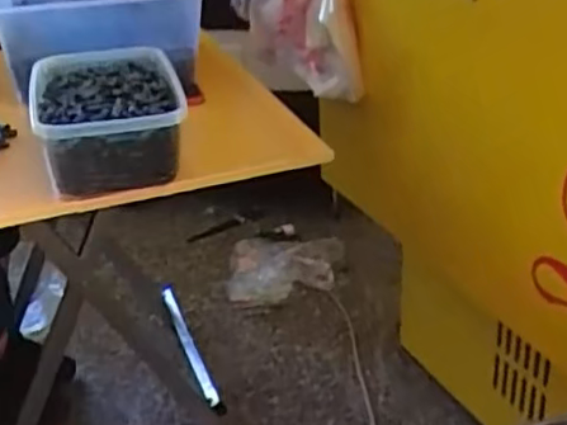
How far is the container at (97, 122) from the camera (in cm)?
90.8
